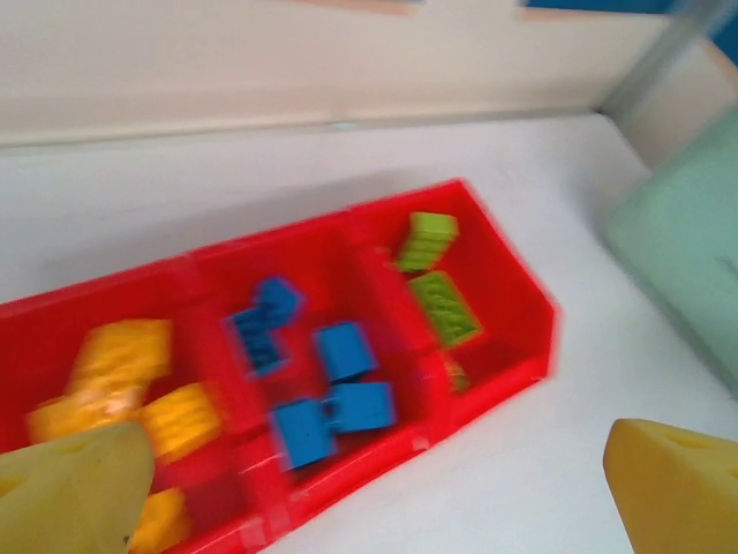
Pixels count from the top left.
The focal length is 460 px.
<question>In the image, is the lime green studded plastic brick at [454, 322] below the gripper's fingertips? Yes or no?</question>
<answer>No.</answer>
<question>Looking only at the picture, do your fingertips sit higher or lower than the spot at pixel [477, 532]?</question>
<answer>Higher.</answer>
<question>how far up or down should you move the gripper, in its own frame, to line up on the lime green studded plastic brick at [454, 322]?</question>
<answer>0.131 m down.</answer>
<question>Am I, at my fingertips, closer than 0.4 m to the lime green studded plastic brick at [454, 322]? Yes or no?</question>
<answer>Yes.</answer>
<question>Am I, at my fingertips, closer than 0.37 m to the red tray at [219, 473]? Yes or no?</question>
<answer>Yes.</answer>
